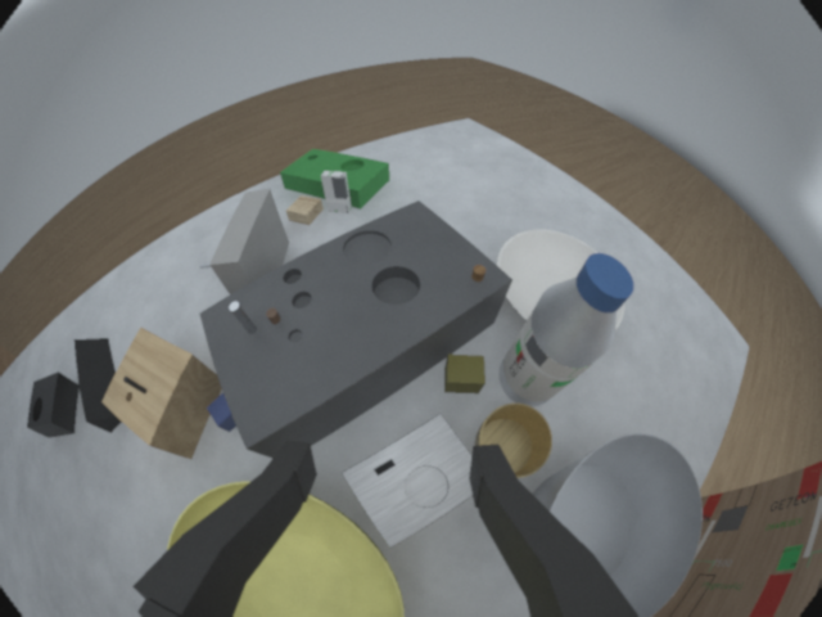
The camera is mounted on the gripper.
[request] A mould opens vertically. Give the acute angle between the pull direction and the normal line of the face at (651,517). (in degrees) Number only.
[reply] 82
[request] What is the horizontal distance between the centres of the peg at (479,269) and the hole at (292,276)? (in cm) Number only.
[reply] 14.0
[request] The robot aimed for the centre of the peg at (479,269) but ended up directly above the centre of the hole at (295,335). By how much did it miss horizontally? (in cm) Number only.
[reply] 13.5
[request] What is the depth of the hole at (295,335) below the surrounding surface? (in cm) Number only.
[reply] 0.4
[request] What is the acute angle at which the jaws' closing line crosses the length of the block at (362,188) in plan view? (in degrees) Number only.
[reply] 26
